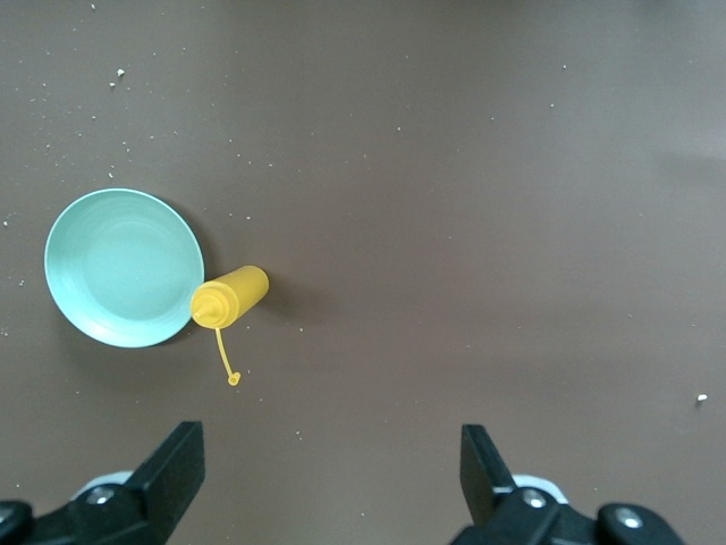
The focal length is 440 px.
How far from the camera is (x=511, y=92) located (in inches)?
20.57

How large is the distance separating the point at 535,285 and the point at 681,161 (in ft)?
0.75

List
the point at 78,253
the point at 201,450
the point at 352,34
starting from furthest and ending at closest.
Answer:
the point at 78,253 → the point at 352,34 → the point at 201,450

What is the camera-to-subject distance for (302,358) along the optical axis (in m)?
0.58

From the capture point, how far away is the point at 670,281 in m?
0.56

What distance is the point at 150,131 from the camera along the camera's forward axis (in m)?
0.53

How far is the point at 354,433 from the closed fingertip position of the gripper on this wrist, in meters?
0.46

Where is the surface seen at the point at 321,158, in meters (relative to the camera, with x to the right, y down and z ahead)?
(-0.054, -0.142, 0.537)

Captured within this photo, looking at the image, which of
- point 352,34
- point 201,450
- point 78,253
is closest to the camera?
point 201,450

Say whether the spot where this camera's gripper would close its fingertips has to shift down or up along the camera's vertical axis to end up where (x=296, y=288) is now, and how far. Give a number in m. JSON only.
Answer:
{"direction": "up", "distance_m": 0.041}

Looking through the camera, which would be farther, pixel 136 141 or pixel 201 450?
pixel 136 141

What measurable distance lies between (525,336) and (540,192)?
7.27 inches

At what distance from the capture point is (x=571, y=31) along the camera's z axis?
511mm

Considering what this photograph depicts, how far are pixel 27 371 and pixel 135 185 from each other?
0.977 feet

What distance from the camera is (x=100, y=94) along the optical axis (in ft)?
1.73

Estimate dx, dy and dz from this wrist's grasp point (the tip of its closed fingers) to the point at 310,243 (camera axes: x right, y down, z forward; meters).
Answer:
(-0.059, -0.099, 0.389)

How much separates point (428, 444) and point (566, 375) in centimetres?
20.6

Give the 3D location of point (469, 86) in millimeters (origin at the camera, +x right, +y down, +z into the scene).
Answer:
(123, -224, 522)

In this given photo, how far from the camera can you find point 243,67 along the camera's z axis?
1.711ft

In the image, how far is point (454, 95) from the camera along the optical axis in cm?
52.4

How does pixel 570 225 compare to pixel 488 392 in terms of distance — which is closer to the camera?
pixel 570 225

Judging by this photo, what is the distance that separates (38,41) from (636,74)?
28.14 inches

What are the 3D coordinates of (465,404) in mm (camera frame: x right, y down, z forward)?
(133, 174, 585)

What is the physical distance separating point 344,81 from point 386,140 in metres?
0.09

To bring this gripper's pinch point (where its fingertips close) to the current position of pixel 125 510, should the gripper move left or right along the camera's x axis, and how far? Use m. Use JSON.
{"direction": "left", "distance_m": 0.045}

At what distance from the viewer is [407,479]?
60.4cm
